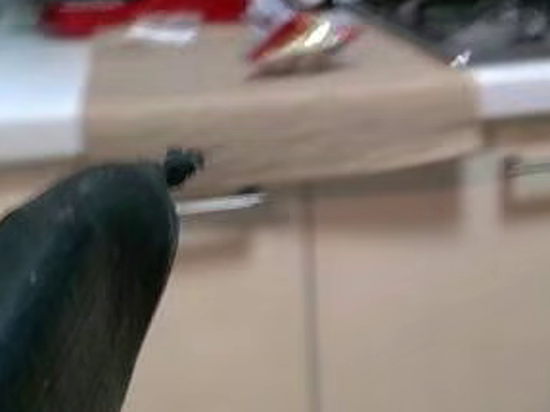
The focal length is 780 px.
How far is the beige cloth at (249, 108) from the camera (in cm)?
64.4
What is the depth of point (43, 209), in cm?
7.8
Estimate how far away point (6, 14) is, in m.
1.051
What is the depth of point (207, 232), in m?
0.664
